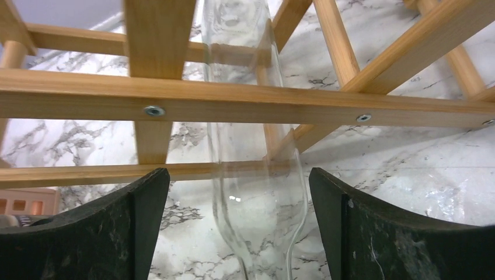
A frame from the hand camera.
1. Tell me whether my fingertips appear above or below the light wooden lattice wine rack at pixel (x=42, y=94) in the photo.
The fingertips appear below the light wooden lattice wine rack at pixel (x=42, y=94) in the photo.
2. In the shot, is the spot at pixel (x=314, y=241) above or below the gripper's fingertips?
The spot at pixel (x=314, y=241) appears below the gripper's fingertips in the shot.
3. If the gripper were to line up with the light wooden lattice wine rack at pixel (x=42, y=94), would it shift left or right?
Left, judging by the image.
